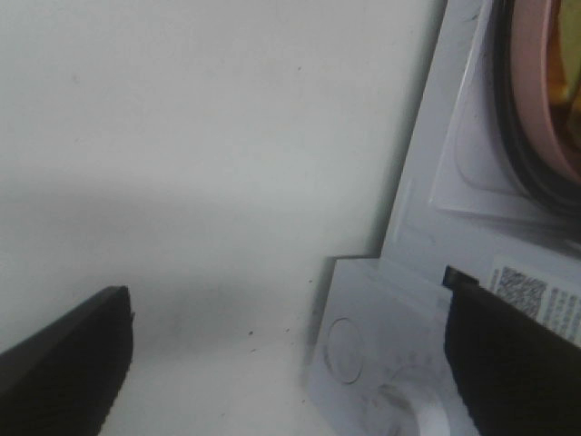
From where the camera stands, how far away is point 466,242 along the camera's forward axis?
0.688ft

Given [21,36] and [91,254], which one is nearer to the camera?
[21,36]

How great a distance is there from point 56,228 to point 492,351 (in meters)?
0.20

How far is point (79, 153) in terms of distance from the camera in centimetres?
22.2

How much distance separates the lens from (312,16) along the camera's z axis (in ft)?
0.86

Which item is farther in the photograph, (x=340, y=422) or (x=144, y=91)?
(x=340, y=422)

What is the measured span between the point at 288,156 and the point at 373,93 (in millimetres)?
71

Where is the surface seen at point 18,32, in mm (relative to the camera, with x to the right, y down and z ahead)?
(-119, -74, 201)

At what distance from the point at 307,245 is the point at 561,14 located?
0.19 meters

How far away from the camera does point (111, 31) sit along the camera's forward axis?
0.711 ft

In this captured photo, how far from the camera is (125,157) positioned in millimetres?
232

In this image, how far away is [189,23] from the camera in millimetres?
232

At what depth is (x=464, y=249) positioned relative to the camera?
0.687 ft

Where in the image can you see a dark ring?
[522,154]

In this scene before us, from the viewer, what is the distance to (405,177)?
25.9 centimetres

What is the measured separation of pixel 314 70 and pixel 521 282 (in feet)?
0.52

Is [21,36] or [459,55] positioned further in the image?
[459,55]

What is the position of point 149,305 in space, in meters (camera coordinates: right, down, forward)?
(-0.079, 0.059, 0.256)
